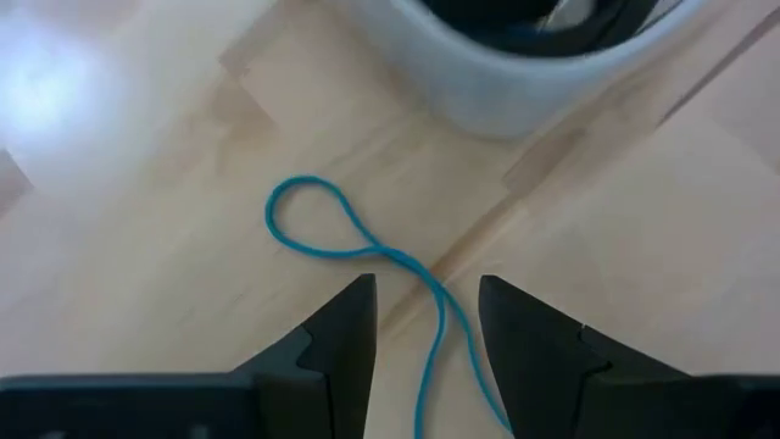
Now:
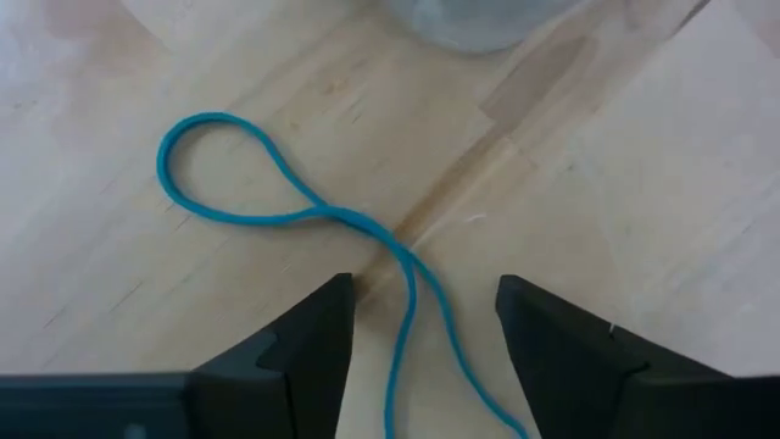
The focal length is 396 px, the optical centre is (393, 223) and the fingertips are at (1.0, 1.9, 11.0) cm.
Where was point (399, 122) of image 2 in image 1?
[438, 187]
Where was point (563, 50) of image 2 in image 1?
[566, 138]
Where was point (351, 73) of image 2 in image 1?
[405, 151]
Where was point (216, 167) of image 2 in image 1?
[305, 214]
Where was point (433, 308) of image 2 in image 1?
[459, 334]
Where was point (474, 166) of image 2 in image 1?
[495, 223]
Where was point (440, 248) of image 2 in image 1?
[466, 285]
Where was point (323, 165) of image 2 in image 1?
[381, 216]
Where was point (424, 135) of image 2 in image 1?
[457, 198]
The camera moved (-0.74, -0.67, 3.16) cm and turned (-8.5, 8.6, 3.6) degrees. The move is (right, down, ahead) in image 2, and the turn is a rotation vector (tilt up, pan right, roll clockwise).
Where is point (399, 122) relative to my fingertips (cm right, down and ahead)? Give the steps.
Same point in image 1: (438, 187)
Lens distortion: small
Without the rotation = (438, 187) rotated by (8.5, -8.6, -3.6) degrees = (374, 126)
Parallax in x = 374 - 399 = -25 px
Pixels from centre = 374 - 393 = -19 px
Depth = (focal length × move right - pixels from centre × move ahead) / parallax = (396 × (-0.74) - (-19) × 3.16) / (-25) = (-293.04 - (-60.04)) / (-25) = -233 / (-25) = 9.3 cm
Right of the camera = (x - centre x) × depth / focal length = (399 - 393) × 9.3 / 396 = 0.1 cm
Down from the camera = (y - centre y) × depth / focal length = (122 - 223) × 9.3 / 396 = -2.4 cm
From the fingertips = (right, down, depth) - fingertips = (0.1, -2.4, 9.3) - (1.0, 1.9, 11.0) = (-0.9, -4.3, -1.7) cm
If I closed now, would that point be between the fingertips? no
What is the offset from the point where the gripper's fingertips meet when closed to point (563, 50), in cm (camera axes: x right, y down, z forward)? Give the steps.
Same point in image 1: (566, 138)
Lens distortion: small
Without the rotation = (566, 138) rotated by (8.5, -8.6, -3.6) degrees = (498, 71)
Parallax in x = 498 - 563 = -65 px
Pixels from centre = 498 - 393 = 105 px
Depth = (focal length × move right - pixels from centre × move ahead) / parallax = (396 × (-0.74) - 105 × 3.16) / (-65) = (-293.04 - 331.8) / (-65) = -624.84 / (-65) = 9.6 cm
Right of the camera = (x - centre x) × depth / focal length = (563 - 393) × 9.6 / 396 = 4.1 cm
Down from the camera = (y - centre y) × depth / focal length = (50 - 223) × 9.6 / 396 = -4.2 cm
From the fingertips = (right, down, depth) - fingertips = (4.1, -4.2, 9.6) - (1.0, 1.9, 11.0) = (3.1, -6.1, -1.4) cm
If I closed now, would that point be between the fingertips? no
